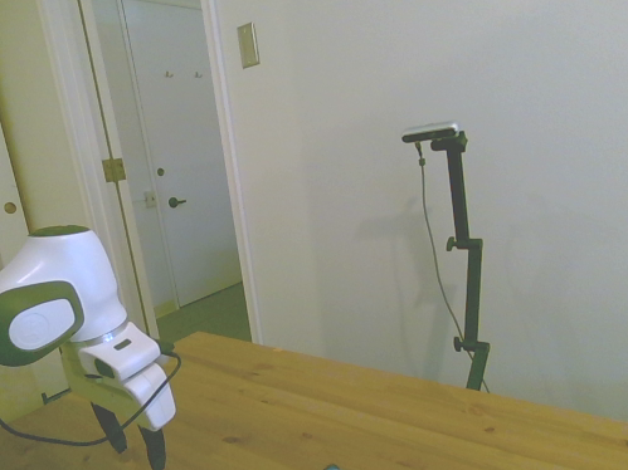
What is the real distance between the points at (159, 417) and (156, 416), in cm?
0.4
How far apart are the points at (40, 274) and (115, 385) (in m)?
0.175
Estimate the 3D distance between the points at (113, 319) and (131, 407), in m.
0.114
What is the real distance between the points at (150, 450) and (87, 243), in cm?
28.5
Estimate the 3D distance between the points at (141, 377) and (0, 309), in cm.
17.3
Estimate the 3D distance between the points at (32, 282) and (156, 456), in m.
0.292
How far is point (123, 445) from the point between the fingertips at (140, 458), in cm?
4.1
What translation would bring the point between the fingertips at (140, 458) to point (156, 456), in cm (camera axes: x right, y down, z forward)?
3.4, -1.7, -4.3
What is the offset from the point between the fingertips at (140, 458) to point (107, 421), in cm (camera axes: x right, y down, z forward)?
-4.7, -5.3, -0.1
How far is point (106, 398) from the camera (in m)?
0.657
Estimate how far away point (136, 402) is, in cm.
60.6
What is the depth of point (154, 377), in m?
0.600
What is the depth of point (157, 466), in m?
0.675
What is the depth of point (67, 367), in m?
0.698
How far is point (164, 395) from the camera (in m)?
0.606
